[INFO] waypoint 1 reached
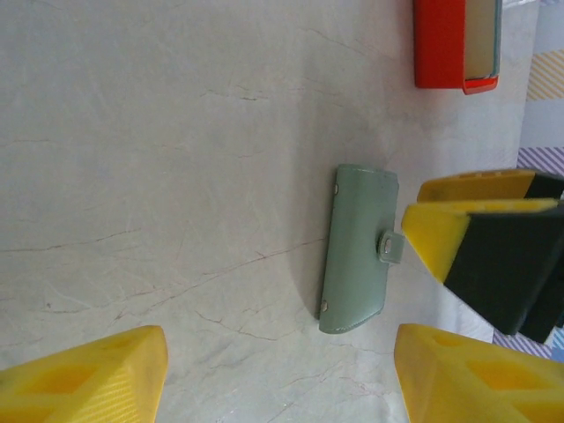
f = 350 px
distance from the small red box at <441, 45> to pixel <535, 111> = 0.529 metres
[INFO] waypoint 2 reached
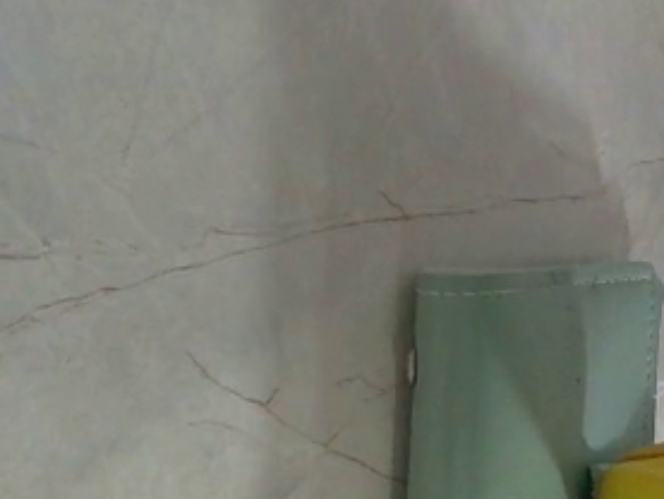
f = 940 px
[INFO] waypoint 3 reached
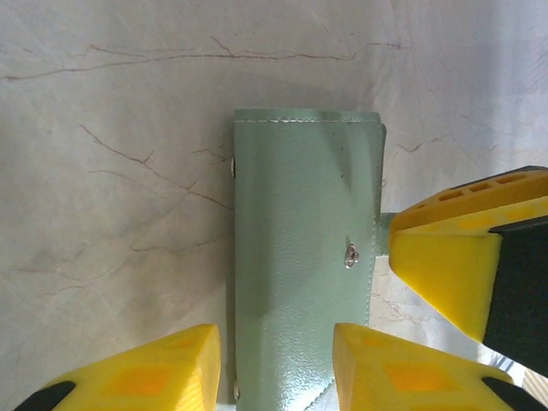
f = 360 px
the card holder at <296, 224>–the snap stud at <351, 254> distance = 0.033 metres
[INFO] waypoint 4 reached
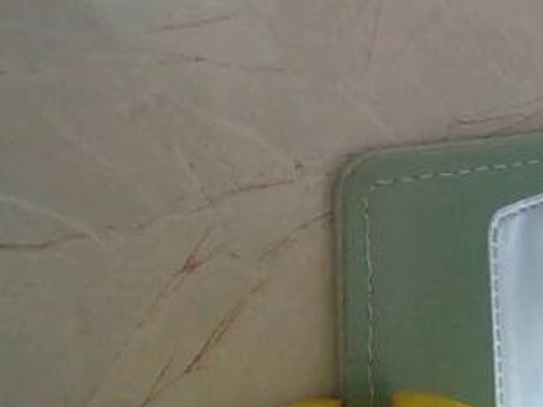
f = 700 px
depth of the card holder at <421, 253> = 0.091 metres
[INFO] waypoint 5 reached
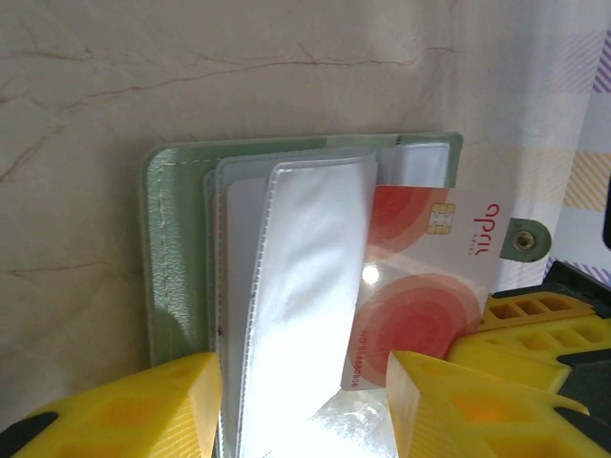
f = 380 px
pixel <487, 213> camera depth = 0.130 metres
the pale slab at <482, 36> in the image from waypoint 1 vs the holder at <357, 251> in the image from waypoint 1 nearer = the holder
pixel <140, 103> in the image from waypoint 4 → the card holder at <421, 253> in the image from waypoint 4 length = 0.041 metres
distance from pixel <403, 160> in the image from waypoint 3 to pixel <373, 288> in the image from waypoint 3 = 0.067 metres
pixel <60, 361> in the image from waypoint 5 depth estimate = 0.075 metres
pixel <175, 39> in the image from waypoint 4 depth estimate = 0.073 metres
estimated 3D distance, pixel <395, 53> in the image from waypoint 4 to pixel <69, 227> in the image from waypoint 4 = 0.042 metres
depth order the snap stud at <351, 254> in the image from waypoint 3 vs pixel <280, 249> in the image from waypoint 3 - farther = the snap stud at <351, 254> in the image from waypoint 3
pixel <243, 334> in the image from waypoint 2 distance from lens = 0.137 metres
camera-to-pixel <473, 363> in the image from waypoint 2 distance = 0.155 metres
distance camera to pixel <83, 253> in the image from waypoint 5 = 0.073 metres
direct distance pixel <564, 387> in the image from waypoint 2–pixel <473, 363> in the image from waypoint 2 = 0.024 metres
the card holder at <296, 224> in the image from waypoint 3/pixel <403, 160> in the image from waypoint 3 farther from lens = pixel <403, 160> in the image from waypoint 3
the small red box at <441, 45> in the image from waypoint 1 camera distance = 0.258 metres
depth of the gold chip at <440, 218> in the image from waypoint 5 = 0.129 metres
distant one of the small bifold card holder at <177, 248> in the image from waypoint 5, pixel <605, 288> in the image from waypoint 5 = pixel <605, 288> in the image from waypoint 5
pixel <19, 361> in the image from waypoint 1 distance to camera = 0.110 metres
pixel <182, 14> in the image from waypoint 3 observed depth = 0.089 metres
